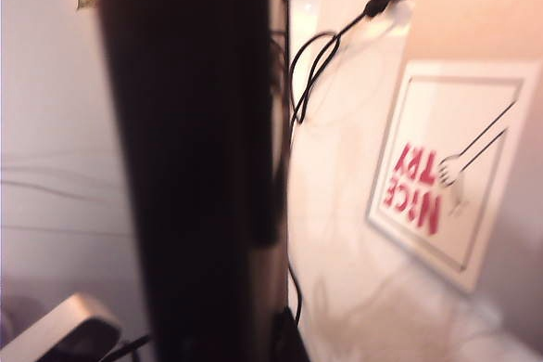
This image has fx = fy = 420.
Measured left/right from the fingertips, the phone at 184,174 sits 0.8 cm left.
